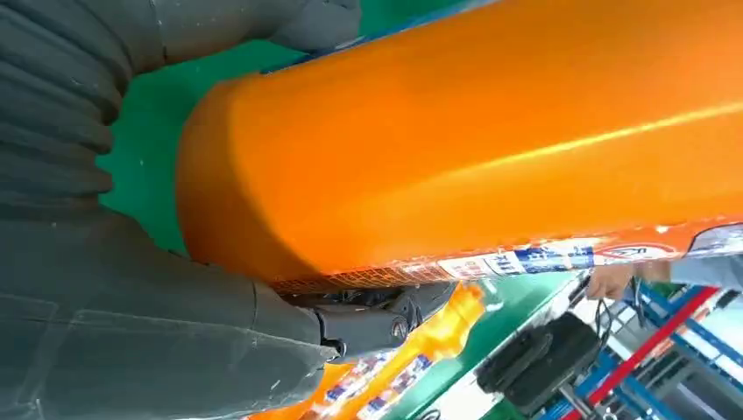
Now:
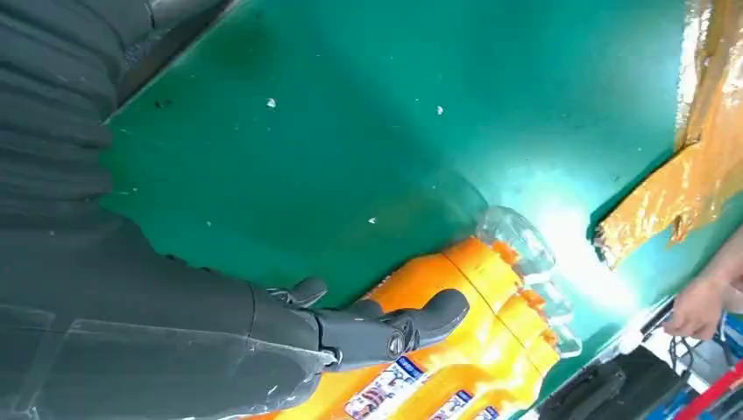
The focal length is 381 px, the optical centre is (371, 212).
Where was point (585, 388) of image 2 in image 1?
[518, 349]
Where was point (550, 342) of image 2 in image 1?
[477, 297]
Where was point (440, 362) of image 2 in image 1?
hidden
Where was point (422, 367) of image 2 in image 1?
hidden
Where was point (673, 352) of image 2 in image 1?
[597, 318]
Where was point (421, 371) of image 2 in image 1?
hidden
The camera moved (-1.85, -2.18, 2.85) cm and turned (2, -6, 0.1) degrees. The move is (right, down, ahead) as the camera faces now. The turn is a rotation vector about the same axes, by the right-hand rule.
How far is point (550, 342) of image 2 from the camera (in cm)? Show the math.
In image 1: (477, 297)
Lens distortion: small
With the camera's turn undone = (477, 297) rotated by (-2, 6, -0.1) degrees = (523, 314)
Parallax in y = 314 - 342 = -28 px
Pixels from centre = 314 - 212 = 102 px
Depth = (focal length × move down - pixels from centre × move ahead) / parallax = (381 × (-2.18) - 102 × 2.85) / (-28) = (-830.58 - 290.7) / (-28) = -1121.28 / (-28) = 40.0 cm
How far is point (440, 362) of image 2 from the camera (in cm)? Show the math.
In image 1: hidden, so can't triangulate
Estimated depth ≈ 24.9 cm
